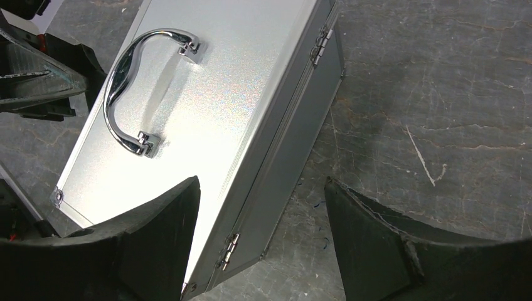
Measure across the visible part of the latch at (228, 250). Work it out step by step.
Physical size ≈ 3.1 cm
Endpoints: (221, 268), (237, 233)
Size in pixels = √((237 - 221)² + (268 - 233)²) = 38 px
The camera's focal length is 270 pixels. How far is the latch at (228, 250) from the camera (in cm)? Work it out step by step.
Depth = focal length × physical size / size in pixels = 270 × 3.1 / 38 = 22.0 cm
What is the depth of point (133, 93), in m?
0.221
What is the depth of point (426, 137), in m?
0.288
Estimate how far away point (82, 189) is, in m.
0.221
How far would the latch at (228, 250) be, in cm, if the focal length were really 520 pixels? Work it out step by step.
Depth = focal length × physical size / size in pixels = 520 × 3.1 / 38 = 42.4 cm
